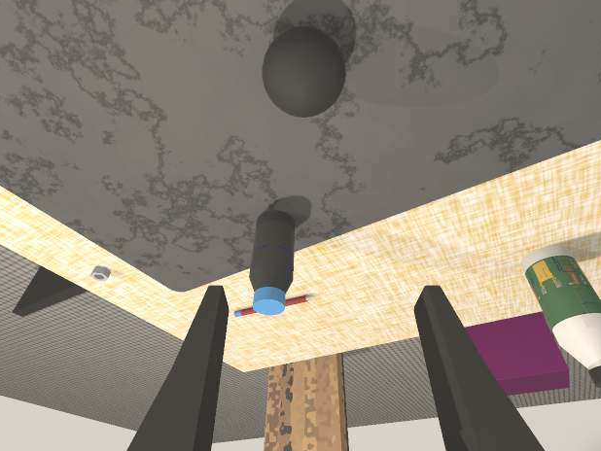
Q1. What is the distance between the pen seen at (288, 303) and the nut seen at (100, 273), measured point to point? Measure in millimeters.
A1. 254 millimeters

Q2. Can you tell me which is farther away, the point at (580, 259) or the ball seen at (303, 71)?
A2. the point at (580, 259)

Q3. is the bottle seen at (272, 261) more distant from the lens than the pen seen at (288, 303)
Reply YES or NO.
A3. NO

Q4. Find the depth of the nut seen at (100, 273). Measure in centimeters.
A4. 46.2 centimeters

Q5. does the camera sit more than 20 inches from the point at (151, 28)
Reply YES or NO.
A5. NO

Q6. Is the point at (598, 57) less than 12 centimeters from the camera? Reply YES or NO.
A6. NO

